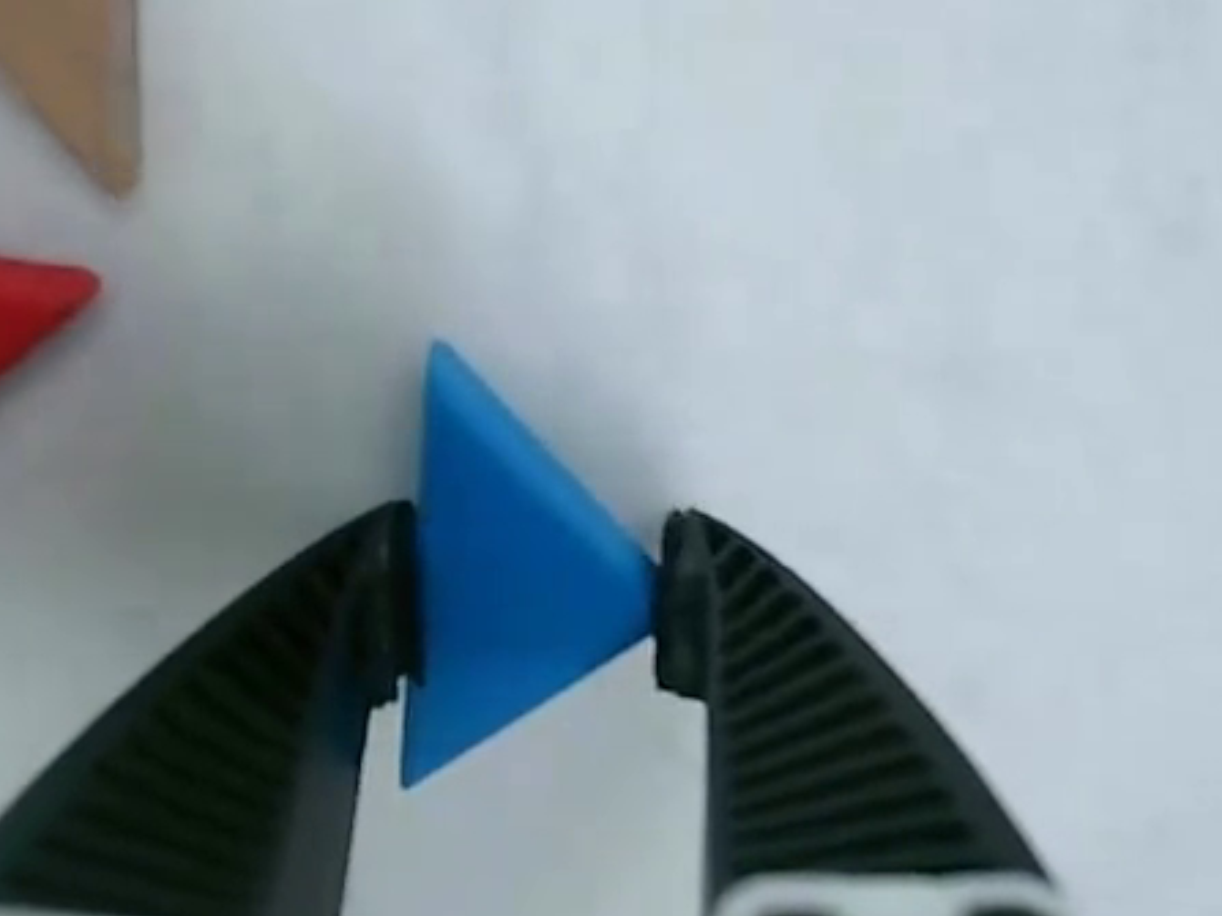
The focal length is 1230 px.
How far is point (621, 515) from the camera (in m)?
0.119
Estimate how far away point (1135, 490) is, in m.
0.113
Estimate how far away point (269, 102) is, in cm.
10.3
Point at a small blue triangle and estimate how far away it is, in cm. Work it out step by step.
Location: (504, 591)
Endpoints: (415, 564), (655, 578)
Size in the image = sqrt((655 - 415)**2 + (578 - 564)**2) = 240 px
Actual size ~ 2.3 cm
Depth = focal length * actual size / size in the image = 1230 * 2.3 / 240 = 11.8 cm
